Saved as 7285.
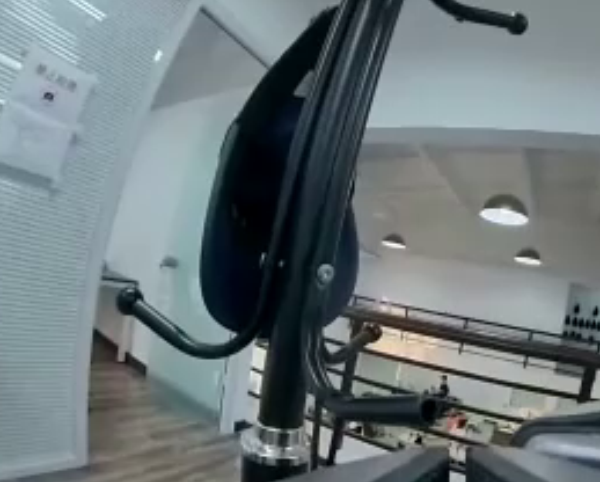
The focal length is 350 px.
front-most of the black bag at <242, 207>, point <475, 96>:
black bag at <242, 207>
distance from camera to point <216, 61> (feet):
8
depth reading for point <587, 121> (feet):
4
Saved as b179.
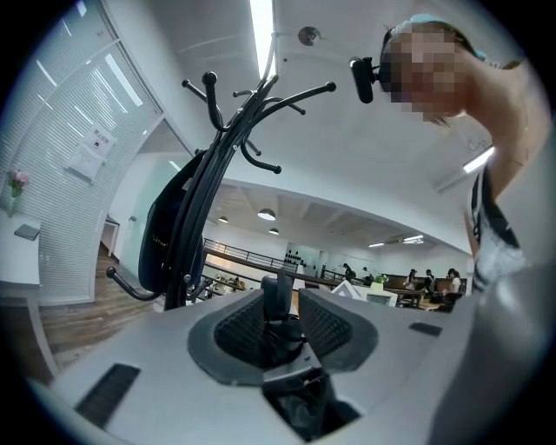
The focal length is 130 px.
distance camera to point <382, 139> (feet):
5
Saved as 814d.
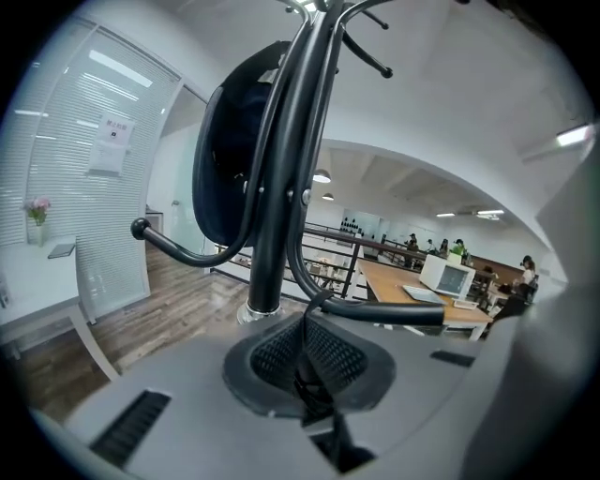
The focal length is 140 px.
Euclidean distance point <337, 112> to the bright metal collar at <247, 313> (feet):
7
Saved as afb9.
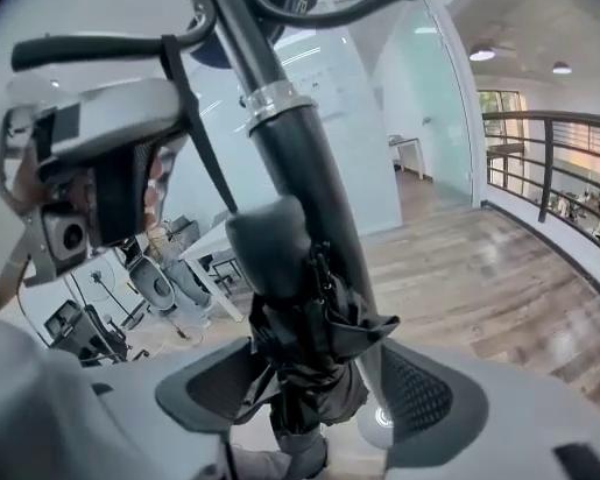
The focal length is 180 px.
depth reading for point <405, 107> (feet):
7
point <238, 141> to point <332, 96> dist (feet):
3
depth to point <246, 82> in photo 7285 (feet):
8
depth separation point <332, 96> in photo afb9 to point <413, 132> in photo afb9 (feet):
3
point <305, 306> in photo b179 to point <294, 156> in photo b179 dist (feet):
7
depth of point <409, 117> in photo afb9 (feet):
7
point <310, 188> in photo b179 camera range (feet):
6
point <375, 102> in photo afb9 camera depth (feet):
4
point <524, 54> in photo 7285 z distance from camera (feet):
5
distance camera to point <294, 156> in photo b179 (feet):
7
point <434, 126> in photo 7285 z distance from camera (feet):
6
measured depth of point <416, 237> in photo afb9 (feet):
5
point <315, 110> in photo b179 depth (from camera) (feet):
5
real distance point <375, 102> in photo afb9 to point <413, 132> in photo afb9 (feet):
6
